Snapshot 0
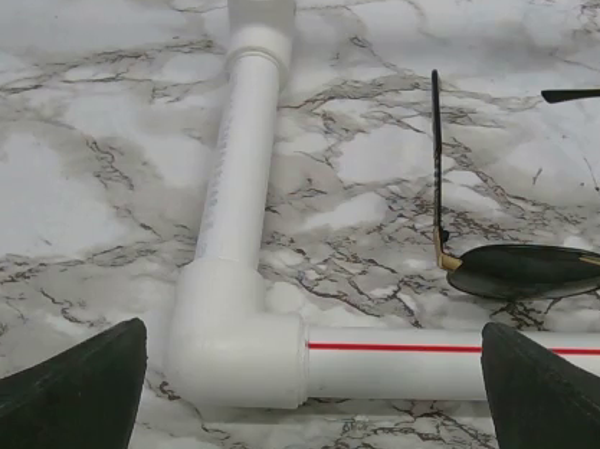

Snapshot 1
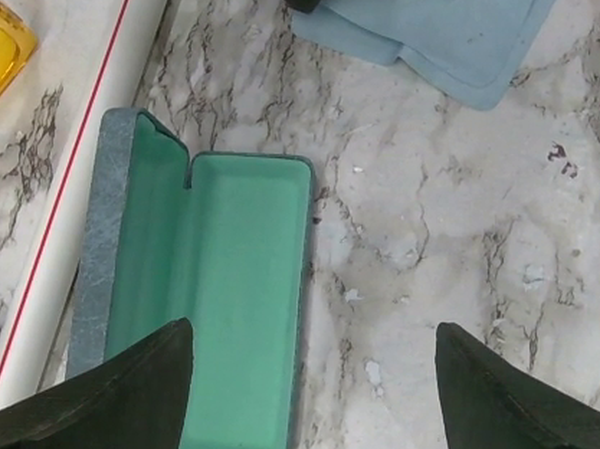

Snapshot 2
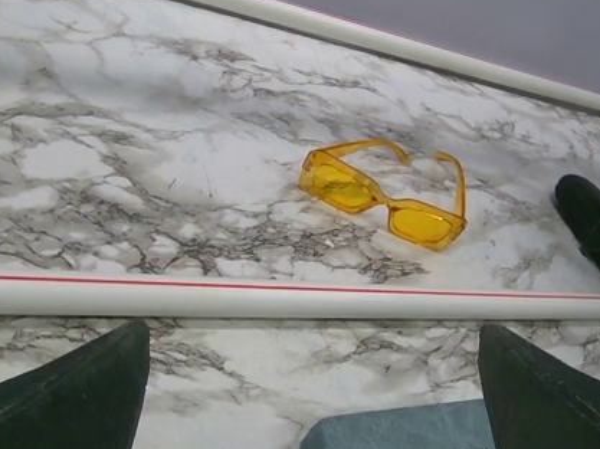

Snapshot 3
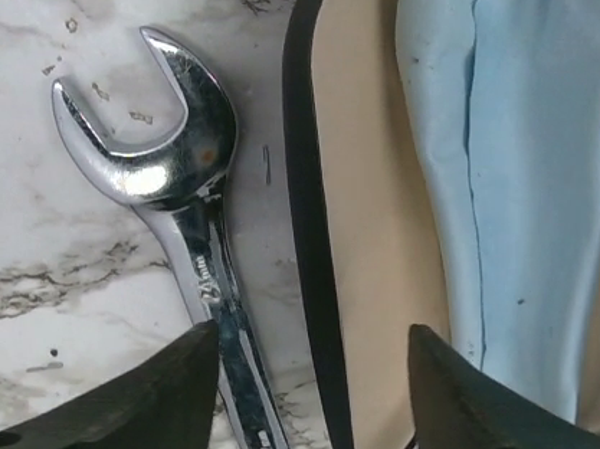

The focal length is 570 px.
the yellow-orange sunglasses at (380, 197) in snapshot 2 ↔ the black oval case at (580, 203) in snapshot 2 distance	287 mm.
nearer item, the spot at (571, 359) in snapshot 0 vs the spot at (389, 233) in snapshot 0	The spot at (571, 359) in snapshot 0.
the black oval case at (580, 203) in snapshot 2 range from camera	611 mm.
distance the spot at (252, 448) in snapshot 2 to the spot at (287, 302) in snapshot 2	94 mm.
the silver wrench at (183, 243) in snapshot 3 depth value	177 mm.
